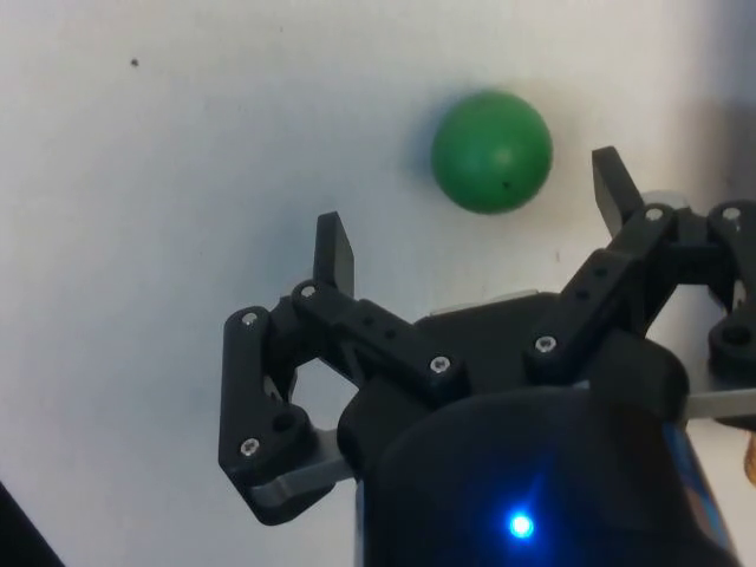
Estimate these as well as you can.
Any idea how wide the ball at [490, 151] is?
Approx. 4.3 cm.

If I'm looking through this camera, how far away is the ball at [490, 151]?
Approx. 24.5 cm.

